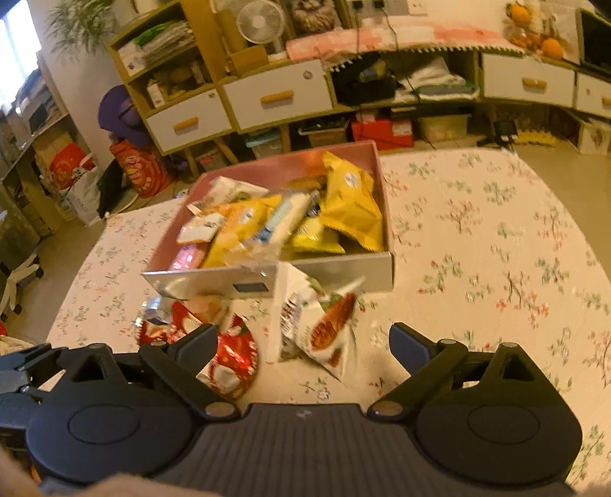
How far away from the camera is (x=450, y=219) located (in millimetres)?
273

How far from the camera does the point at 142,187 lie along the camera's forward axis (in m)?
1.289

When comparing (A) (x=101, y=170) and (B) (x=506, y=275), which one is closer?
(B) (x=506, y=275)

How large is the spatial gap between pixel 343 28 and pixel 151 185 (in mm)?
1171

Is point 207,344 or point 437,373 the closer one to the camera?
point 437,373

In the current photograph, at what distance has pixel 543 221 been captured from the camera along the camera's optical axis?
0.232 m

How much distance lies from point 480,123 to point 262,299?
47.16 inches

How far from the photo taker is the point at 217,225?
0.294 meters

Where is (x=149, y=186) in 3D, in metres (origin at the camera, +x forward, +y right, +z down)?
(1.285, -0.792, -0.381)

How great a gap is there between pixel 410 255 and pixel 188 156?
116.3 centimetres

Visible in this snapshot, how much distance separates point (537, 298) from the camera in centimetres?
18.5

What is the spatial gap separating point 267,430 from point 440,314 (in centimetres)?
19.8

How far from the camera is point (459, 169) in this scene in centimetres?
32.6

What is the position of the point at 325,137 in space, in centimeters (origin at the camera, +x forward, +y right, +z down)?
(102.5, 8.9, -47.2)

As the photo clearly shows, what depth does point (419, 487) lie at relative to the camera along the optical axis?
1.32 inches

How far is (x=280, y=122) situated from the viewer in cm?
97.4

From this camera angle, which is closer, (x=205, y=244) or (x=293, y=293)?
(x=293, y=293)

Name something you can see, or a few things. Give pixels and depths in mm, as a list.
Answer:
- pink-lined box (343, 273): 226 mm
